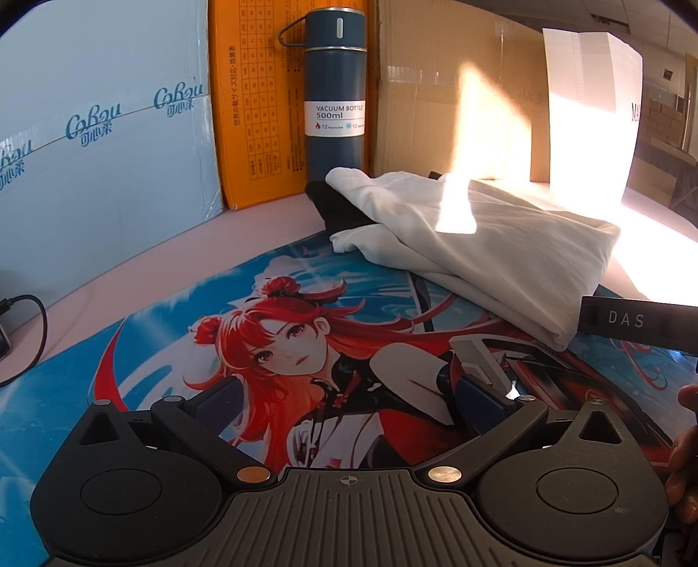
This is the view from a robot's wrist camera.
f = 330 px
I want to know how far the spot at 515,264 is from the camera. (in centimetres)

19.8 cm

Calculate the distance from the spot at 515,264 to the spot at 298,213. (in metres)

0.222 m

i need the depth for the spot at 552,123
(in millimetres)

332 mm

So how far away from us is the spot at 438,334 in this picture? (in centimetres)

18.3 cm

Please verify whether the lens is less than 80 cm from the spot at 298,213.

yes

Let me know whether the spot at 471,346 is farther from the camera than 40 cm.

no

